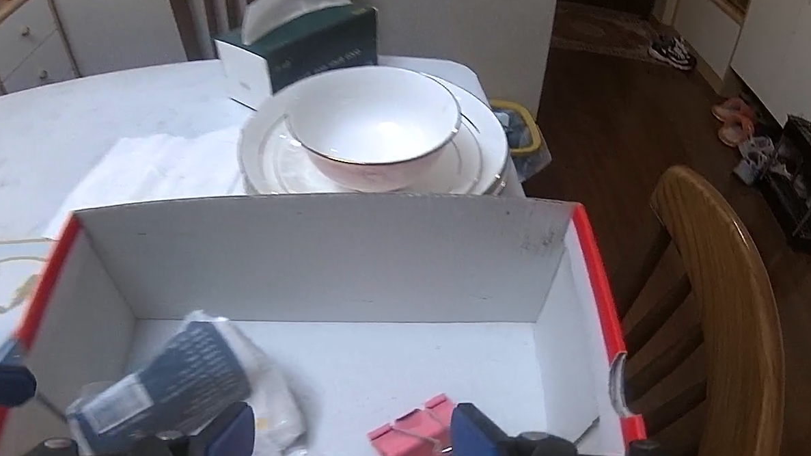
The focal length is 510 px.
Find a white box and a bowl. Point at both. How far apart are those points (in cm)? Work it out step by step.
White box: pixel (382, 304), depth ≈ 31.1 cm
Bowl: pixel (374, 128), depth ≈ 35.3 cm
Offset in the image plane ≈ 12.5 cm
Depth offset = 35.3 - 31.1 = 4.2 cm
Distance = √(offset in the image plane² + depth offset²) = √(12.5² + 4.2²) = 13.2 cm
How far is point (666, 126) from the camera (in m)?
1.685
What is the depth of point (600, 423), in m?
0.195
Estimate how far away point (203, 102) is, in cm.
50.4
